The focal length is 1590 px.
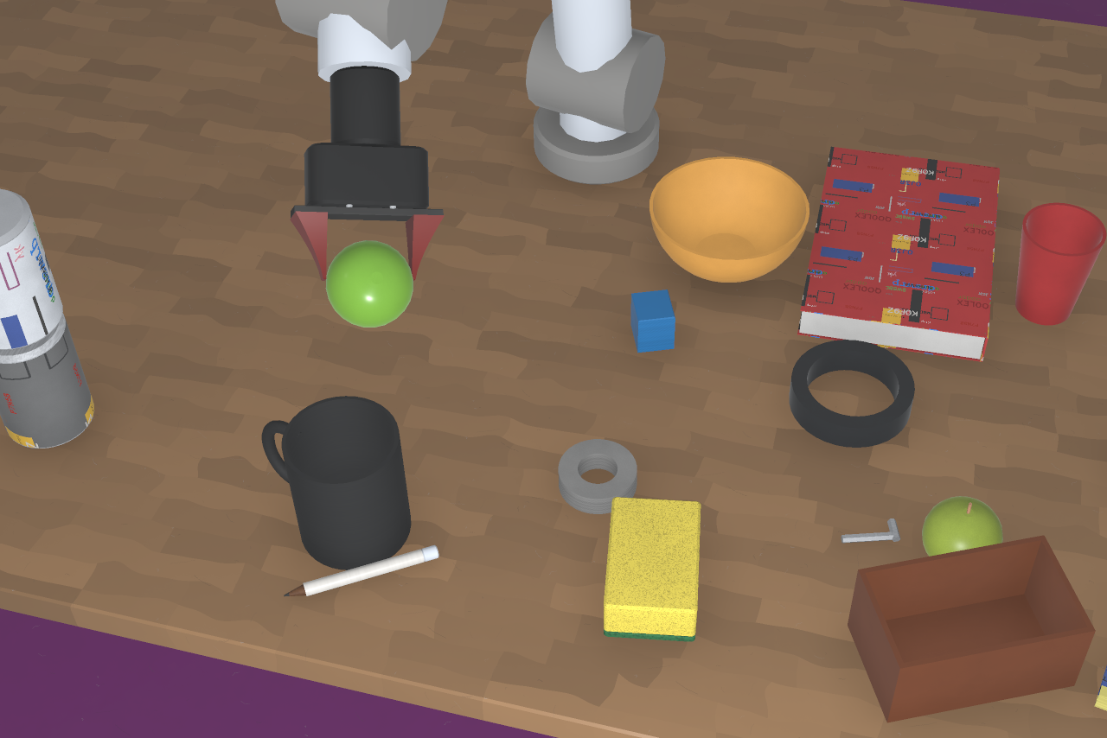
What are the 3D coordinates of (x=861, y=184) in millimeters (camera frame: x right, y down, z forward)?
(290, -174, 1497)

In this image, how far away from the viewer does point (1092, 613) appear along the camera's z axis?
1190 mm

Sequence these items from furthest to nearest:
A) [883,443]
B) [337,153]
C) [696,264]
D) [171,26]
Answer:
[171,26] > [696,264] > [883,443] > [337,153]

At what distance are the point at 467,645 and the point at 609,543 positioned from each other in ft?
0.427

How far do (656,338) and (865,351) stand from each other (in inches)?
7.00

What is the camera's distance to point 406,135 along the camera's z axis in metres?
1.614

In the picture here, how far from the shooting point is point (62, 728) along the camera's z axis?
79.17 inches

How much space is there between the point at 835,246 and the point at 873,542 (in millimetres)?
315

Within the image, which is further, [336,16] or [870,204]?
[870,204]

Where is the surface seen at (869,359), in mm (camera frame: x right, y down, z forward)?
(269, -8, 1354)

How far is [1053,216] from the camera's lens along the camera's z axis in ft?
4.542

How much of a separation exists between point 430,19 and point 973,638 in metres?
0.635

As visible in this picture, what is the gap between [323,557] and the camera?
4.036 feet

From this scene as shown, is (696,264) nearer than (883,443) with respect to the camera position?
No

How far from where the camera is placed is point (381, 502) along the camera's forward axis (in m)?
1.192

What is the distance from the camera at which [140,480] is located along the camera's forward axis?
1.302m

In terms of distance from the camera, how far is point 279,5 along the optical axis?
4.099 feet

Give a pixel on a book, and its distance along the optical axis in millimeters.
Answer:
[903,254], 1428 millimeters
